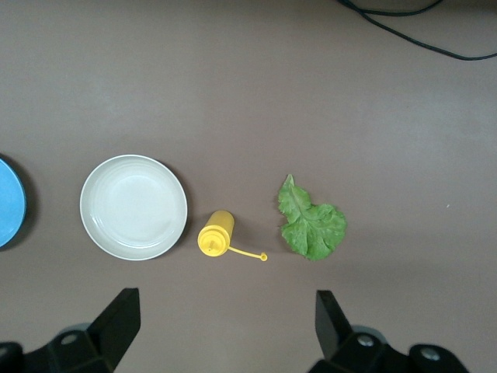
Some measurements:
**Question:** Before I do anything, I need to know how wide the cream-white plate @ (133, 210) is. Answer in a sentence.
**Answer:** The cream-white plate @ (133, 210) measures 0.197 m across.

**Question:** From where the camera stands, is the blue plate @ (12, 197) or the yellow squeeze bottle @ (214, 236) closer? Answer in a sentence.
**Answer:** The nearer to the camera, of the blue plate @ (12, 197) and the yellow squeeze bottle @ (214, 236), is the yellow squeeze bottle.

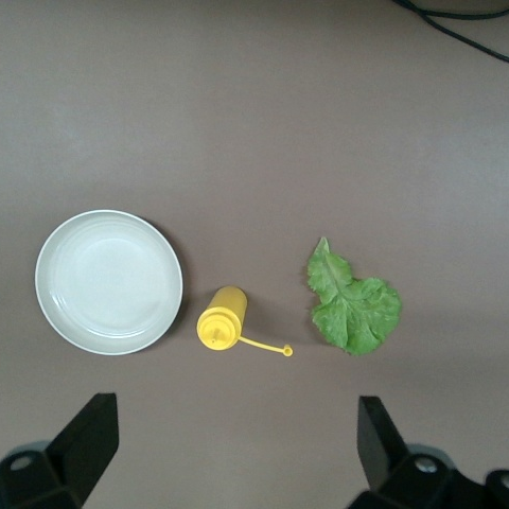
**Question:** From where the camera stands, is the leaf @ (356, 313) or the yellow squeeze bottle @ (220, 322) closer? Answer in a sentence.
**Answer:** The nearer to the camera, of the leaf @ (356, 313) and the yellow squeeze bottle @ (220, 322), is the yellow squeeze bottle.

